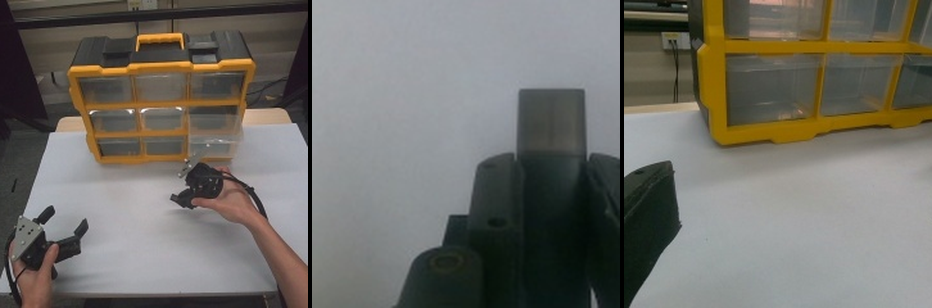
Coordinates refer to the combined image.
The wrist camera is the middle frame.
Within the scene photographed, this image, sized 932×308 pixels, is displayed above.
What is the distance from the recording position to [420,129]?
0.544ft

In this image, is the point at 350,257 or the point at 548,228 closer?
the point at 548,228

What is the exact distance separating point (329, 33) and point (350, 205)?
0.07 meters

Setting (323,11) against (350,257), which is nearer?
(350,257)

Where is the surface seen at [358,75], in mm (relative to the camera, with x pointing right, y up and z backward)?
(-40, 30, -177)

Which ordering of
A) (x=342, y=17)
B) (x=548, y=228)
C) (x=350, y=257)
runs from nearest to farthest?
1. (x=548, y=228)
2. (x=350, y=257)
3. (x=342, y=17)

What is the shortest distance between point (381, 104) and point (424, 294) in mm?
119

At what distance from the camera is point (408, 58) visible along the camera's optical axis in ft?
0.58

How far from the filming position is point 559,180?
0.09 meters

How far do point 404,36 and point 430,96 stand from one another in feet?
0.09

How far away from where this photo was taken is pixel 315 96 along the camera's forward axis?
0.18 metres

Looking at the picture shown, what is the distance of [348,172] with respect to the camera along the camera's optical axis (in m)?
0.17

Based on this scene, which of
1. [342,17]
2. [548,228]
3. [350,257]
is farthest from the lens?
[342,17]

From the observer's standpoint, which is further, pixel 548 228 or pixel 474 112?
pixel 474 112

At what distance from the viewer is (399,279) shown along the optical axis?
150 mm

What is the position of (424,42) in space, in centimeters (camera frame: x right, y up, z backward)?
(-1.5, 4.3, -17.7)

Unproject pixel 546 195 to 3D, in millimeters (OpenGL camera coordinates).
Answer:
(17, -8, -91)

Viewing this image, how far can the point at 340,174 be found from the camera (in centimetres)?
16.5

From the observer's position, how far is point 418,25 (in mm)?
180

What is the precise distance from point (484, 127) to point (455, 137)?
0.01 metres

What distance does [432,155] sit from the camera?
162mm

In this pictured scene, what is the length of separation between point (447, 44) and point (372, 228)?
7.4cm

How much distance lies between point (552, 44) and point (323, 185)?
9.8cm
